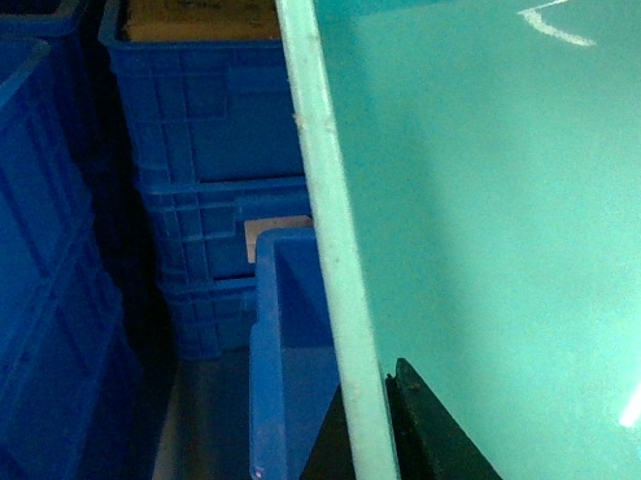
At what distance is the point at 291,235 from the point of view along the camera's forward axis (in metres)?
0.496

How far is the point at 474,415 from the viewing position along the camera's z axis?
145 mm

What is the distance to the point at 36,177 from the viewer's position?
456mm

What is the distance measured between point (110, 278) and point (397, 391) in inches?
24.63

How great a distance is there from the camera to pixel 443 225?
154 mm

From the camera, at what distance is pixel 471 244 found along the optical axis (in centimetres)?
15.3

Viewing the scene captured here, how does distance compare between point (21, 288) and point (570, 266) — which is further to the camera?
point (21, 288)

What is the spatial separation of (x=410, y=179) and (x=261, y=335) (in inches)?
10.76

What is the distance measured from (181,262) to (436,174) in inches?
21.00

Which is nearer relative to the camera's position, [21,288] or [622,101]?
[622,101]

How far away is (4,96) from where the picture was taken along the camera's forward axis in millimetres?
401

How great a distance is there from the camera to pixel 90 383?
0.568 m

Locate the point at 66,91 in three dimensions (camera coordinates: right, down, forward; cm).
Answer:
(-25.4, -14.9, 53.9)

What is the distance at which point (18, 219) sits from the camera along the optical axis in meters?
0.426

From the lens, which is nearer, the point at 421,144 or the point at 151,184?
the point at 421,144

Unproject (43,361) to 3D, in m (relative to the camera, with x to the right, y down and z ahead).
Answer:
(-0.247, 0.109, 0.467)

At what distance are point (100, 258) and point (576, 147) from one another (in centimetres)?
56.2
